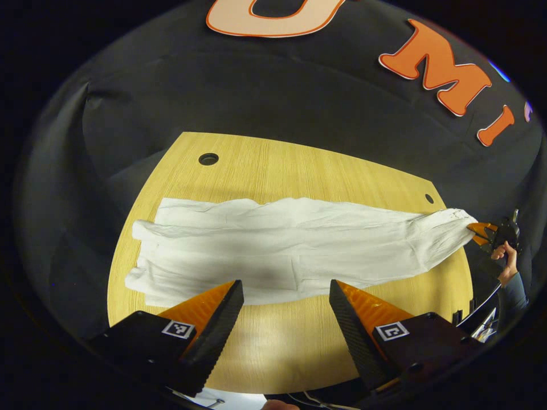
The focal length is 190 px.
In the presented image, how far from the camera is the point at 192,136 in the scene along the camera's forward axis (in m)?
0.58

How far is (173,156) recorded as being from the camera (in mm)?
499

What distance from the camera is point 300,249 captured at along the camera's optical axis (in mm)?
369

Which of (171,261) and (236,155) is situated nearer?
(171,261)

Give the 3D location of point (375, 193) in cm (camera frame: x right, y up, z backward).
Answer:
(34.9, 4.5, -55.3)

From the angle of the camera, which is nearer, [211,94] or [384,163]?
[211,94]

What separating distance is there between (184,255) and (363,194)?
0.54m

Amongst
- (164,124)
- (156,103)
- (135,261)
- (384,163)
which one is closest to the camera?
(135,261)

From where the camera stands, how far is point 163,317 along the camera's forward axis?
0.227ft

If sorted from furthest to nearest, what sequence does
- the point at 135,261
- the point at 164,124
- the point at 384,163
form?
the point at 384,163
the point at 164,124
the point at 135,261

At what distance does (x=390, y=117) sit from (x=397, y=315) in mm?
560

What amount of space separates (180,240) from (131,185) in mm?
410

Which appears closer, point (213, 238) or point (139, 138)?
point (213, 238)

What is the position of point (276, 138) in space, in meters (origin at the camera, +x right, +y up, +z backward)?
(0.006, 0.272, -0.612)

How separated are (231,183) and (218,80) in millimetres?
338

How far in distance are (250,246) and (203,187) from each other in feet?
0.72

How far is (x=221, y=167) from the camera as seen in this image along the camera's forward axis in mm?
504

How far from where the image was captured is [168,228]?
34.4 cm

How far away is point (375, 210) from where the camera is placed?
1.595ft

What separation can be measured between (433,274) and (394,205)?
1.022ft

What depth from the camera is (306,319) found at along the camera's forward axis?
0.28 m

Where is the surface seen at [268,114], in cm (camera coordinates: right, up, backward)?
(-1.9, 31.3, -49.1)

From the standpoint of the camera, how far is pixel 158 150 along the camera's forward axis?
547 mm
